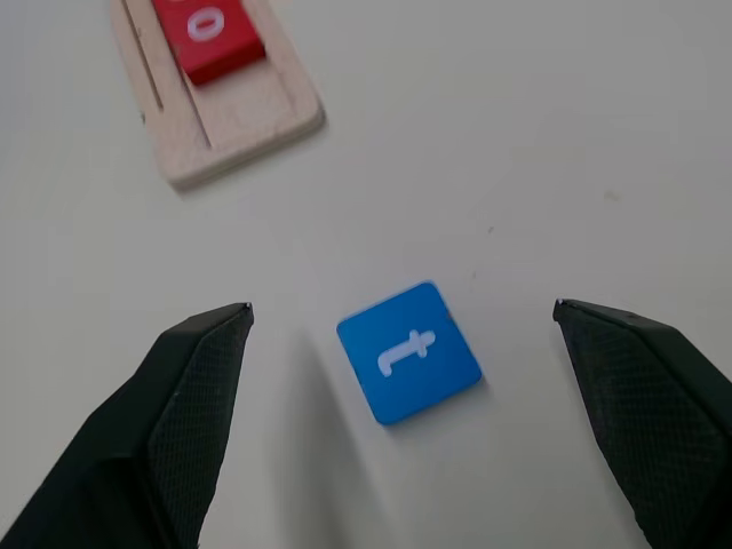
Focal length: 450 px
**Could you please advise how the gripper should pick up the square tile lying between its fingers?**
Line the fingers up with two opposite sides of the tile and close them gently.

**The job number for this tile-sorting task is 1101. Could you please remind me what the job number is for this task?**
The job number is 1101.

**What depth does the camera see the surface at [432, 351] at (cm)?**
Maybe 12.1 cm.

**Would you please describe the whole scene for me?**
A blue square tile with a white letter on it lies on a pale, smooth surface between two dark gripper fingers. Near the top left, a light wooden holder with a red tile in it is partly in view.

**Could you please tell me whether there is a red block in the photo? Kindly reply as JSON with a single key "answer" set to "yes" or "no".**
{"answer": "yes"}

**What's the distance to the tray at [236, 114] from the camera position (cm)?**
Close to 17.3 cm.

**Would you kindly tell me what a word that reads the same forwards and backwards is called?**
A palindrome

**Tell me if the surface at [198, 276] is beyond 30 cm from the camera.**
no

